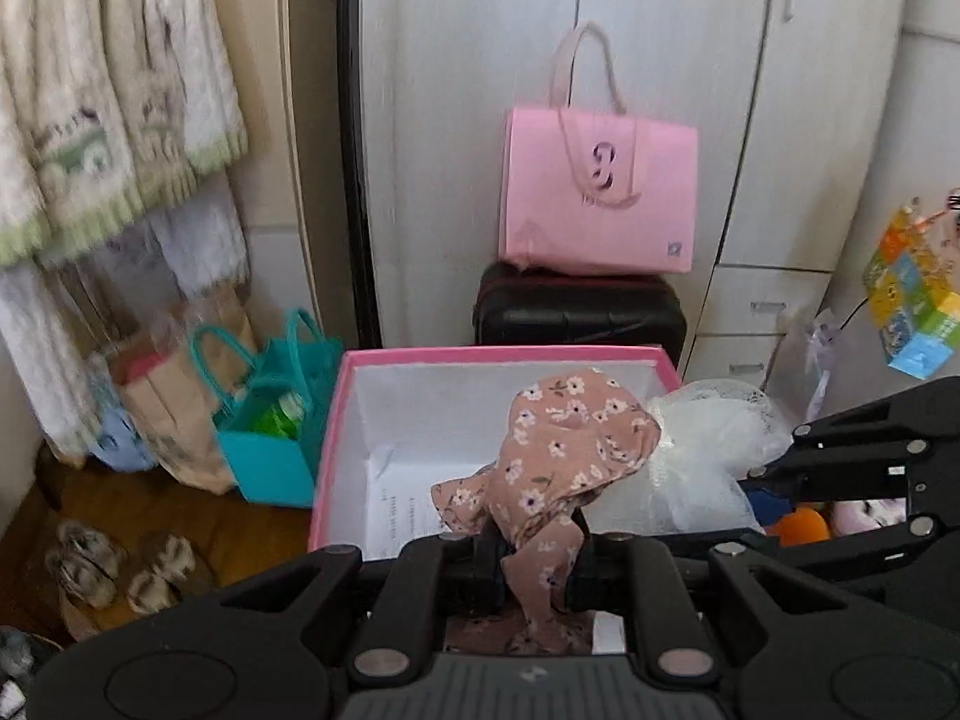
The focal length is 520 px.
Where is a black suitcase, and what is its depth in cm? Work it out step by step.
Location: (537, 306)
Edge pixels: (476, 301), (686, 322)
Size in the image = sqrt((686 - 476)^2 + (322 - 301)^2) = 211 px
Physical size: about 35.2 cm
Depth = focal length * physical size / size in the image = 520 * 35.2 / 211 = 86.7 cm
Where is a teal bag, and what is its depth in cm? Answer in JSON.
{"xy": [275, 469], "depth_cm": 80.2}
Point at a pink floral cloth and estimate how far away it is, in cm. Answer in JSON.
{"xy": [580, 431], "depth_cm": 14.0}
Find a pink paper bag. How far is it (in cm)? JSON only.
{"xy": [599, 193], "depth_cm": 77.2}
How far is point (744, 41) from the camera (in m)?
0.70
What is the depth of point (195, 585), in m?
0.88
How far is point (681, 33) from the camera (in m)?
0.70
